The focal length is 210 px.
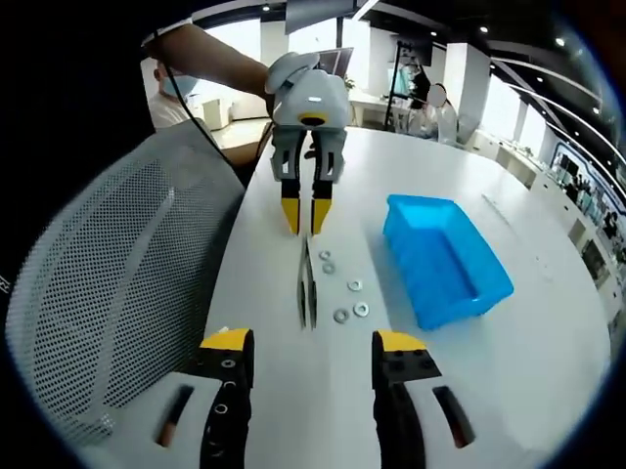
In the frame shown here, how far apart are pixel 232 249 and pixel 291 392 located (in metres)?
0.175

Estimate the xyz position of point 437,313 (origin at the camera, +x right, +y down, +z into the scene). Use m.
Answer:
(0.105, 0.064, 0.147)

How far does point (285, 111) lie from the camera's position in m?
0.164

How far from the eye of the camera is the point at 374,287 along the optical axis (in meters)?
0.210

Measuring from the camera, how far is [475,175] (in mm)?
512

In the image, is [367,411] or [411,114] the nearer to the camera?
[367,411]

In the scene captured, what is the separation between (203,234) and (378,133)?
70.8cm

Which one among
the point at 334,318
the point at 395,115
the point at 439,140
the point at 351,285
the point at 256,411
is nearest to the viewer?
the point at 256,411

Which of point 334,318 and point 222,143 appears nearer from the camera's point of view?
point 334,318

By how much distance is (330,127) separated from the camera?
0.620 ft

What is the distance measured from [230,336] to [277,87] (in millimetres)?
200

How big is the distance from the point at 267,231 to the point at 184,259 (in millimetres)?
114

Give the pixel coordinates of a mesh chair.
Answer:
(117, 274)

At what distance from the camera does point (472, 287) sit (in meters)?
0.202

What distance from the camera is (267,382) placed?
0.444ft

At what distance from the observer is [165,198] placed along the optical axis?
197mm

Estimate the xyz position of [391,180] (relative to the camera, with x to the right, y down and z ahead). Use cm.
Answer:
(15.7, -12.1, 39.7)

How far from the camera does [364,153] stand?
1.638 ft
